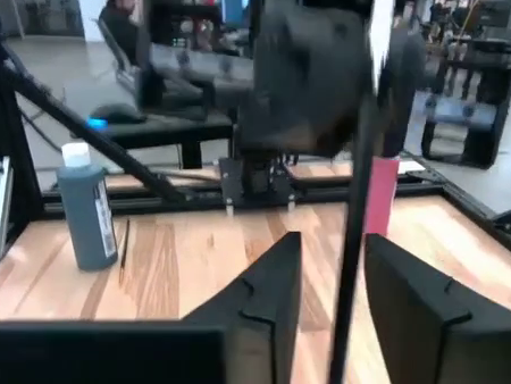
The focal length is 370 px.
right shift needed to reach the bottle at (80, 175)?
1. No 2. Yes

1

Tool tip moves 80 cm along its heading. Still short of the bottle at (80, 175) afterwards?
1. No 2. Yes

1

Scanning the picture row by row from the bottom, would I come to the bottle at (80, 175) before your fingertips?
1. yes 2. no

2

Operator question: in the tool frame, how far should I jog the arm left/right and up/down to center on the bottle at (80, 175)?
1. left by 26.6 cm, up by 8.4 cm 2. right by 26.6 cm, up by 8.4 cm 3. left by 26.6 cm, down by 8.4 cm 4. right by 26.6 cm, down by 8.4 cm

3

